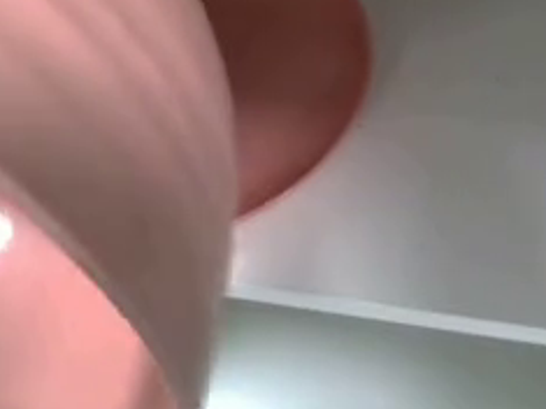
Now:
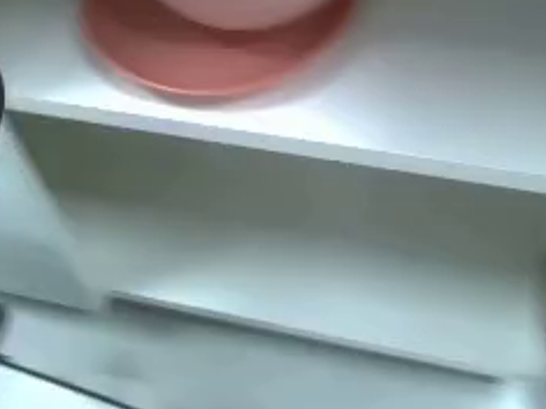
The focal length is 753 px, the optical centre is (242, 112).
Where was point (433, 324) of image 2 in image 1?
out of view
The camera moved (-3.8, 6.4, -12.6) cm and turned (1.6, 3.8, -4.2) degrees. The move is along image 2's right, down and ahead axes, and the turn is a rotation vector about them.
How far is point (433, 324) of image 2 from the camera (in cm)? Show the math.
Same point in image 1: out of view, so can't triangulate
Estimated depth ≈ 60.8 cm
